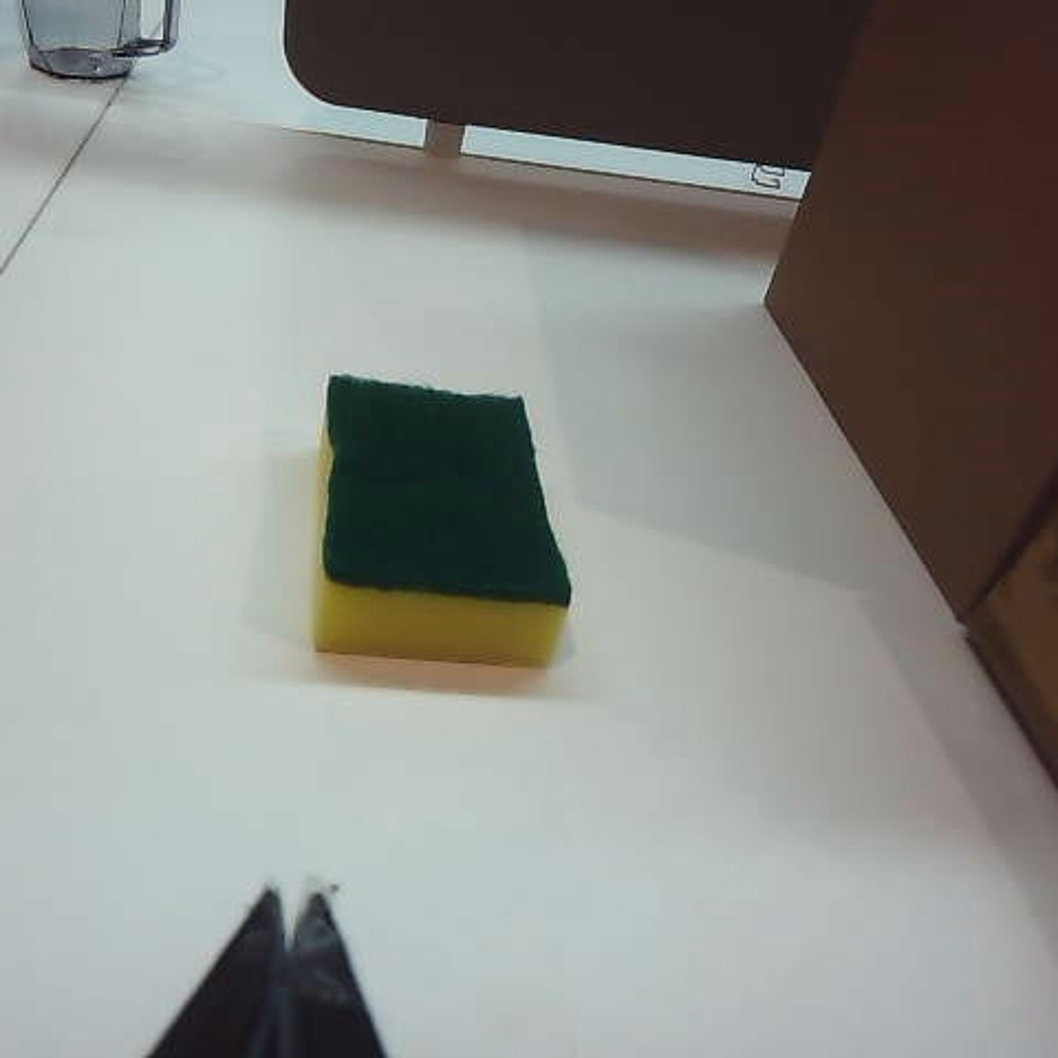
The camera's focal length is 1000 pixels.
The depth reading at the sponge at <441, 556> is 28 centimetres.
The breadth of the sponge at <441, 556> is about 7 centimetres.
